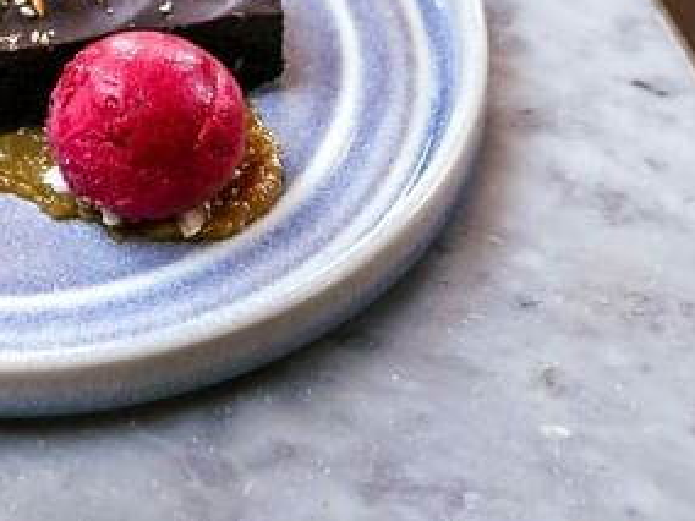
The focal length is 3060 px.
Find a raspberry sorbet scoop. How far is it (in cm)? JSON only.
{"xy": [145, 125], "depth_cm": 64.1}
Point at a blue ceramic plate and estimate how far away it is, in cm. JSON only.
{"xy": [40, 277], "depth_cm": 64.4}
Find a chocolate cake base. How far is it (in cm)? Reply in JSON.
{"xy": [13, 45], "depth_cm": 67.3}
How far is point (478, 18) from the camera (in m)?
0.692
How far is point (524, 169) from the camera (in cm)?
67.0
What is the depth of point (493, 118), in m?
0.685
